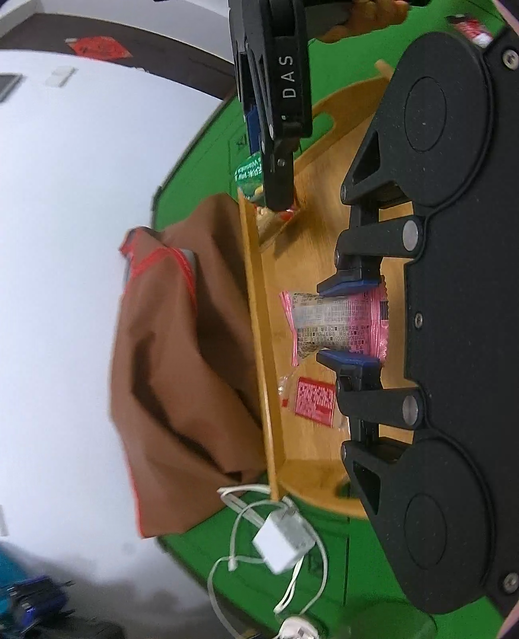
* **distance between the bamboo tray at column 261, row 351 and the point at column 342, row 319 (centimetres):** 16.9
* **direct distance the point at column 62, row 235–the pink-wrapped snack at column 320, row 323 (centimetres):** 78.2
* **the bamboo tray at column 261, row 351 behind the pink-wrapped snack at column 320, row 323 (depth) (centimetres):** 15.5
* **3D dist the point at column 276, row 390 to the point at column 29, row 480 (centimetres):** 64.1
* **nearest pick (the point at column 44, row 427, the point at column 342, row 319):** point at column 342, row 319
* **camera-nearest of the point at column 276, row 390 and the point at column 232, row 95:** point at column 276, row 390
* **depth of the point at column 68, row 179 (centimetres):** 69.0
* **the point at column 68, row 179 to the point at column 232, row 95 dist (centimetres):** 54.7
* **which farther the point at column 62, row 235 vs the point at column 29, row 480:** point at column 62, row 235
